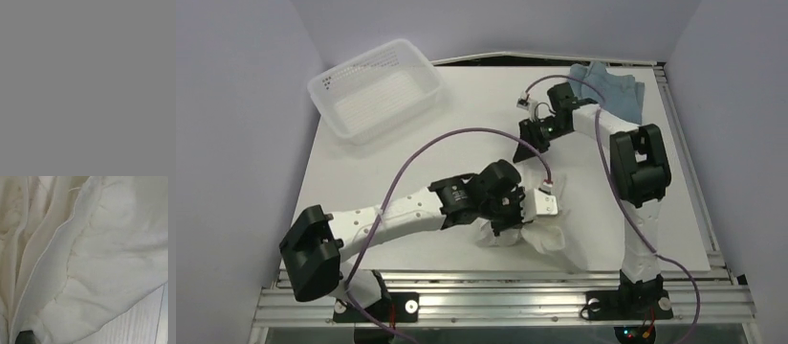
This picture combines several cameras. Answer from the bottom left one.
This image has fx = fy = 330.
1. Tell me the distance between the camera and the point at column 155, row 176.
18.1cm
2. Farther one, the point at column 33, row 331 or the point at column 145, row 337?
the point at column 145, row 337
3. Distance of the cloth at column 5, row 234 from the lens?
14.5cm
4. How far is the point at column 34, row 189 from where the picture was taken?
16.5cm
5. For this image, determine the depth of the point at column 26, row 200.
15.3cm
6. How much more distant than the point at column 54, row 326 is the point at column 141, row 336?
14.4cm
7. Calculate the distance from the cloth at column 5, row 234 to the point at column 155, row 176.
8.3cm
